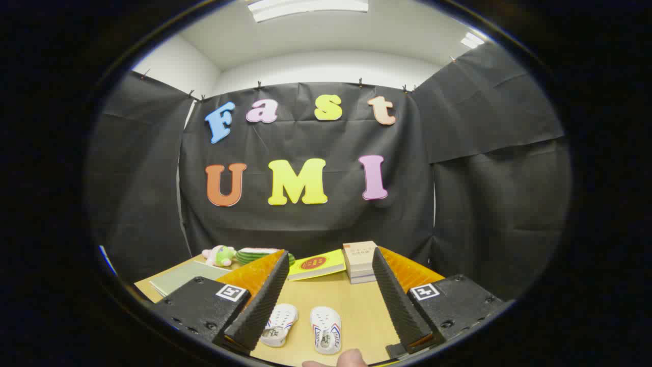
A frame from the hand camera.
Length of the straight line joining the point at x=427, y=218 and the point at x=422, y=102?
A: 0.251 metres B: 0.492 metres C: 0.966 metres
C

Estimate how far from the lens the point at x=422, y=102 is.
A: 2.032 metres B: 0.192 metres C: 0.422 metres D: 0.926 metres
D

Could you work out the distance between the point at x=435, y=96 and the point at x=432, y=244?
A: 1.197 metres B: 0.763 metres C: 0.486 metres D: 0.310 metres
A

